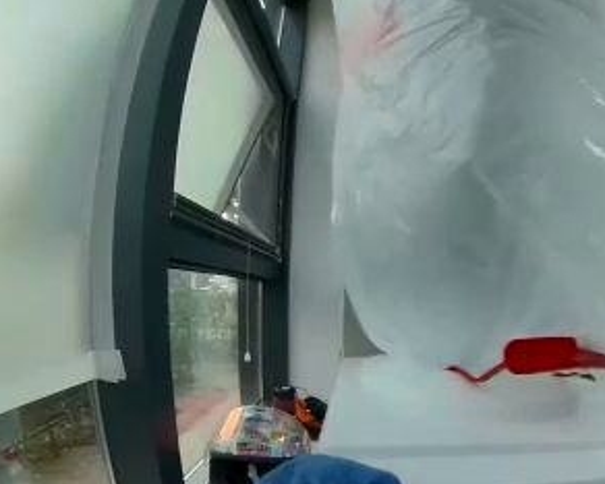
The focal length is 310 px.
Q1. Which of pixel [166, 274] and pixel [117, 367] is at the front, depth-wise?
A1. pixel [117, 367]

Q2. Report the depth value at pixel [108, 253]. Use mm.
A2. 513

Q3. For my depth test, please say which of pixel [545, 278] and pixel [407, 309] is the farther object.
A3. pixel [407, 309]

